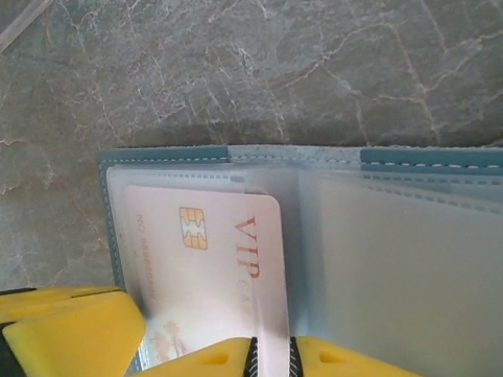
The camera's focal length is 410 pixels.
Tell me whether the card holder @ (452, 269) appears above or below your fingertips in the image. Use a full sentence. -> The card holder @ (452, 269) appears above the fingertips in the image.
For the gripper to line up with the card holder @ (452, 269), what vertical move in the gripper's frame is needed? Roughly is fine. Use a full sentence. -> In the tool frame, the up-or-down offset from the tool line to the card holder @ (452, 269) is 3 centimetres up.
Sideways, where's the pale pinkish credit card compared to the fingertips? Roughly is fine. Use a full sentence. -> Seen from the wrist camera, the pale pinkish credit card is offset from the fingertips by 2 centimetres to the left.
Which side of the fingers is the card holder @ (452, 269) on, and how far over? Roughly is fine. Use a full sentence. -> Relative to the jaws, the side-to-side position of the card holder @ (452, 269) is 3 centimetres to the right.
